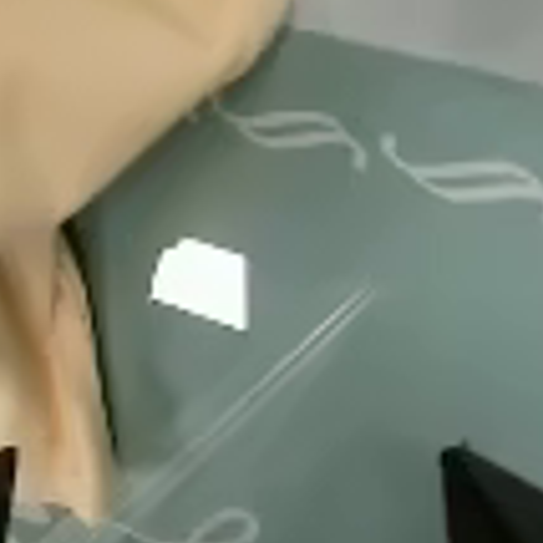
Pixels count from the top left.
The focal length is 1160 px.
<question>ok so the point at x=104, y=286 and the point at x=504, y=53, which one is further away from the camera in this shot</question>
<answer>I think the point at x=104, y=286.</answer>
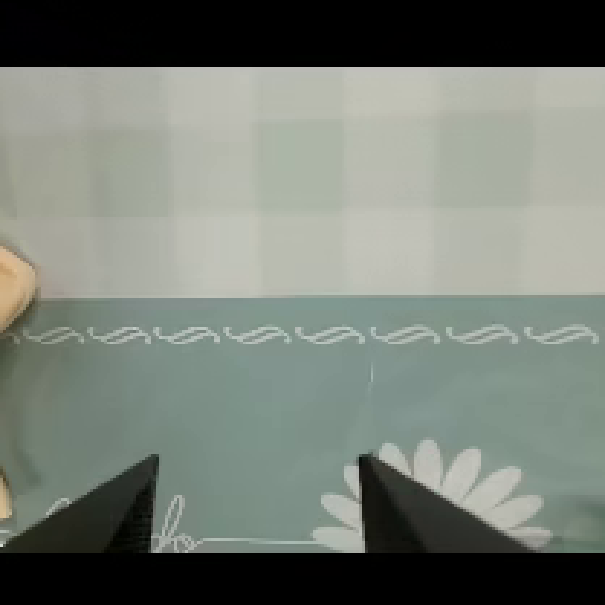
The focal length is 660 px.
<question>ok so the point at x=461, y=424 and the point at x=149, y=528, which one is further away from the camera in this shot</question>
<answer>I think the point at x=461, y=424.</answer>
